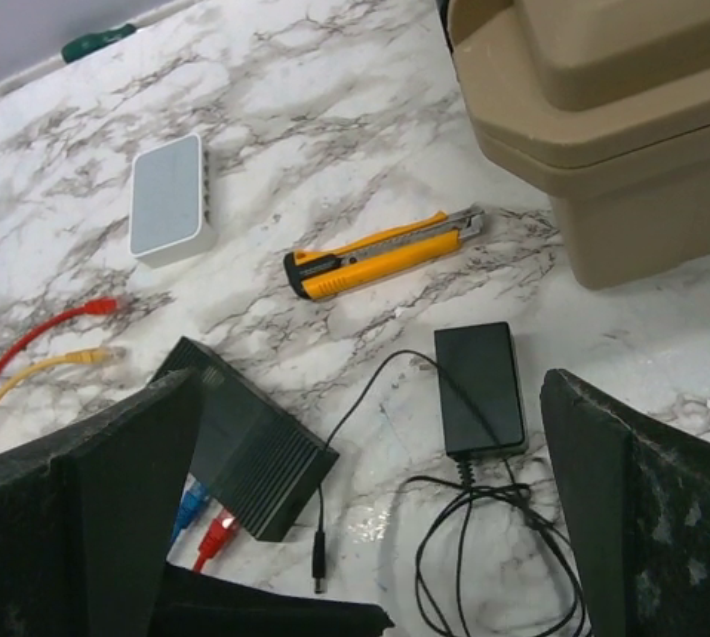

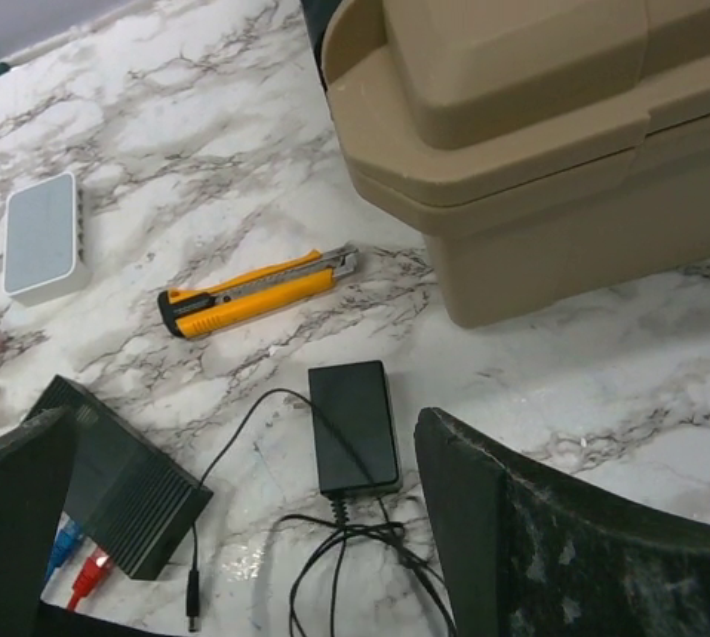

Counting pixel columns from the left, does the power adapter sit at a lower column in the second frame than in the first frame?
yes
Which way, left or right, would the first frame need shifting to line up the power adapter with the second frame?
left
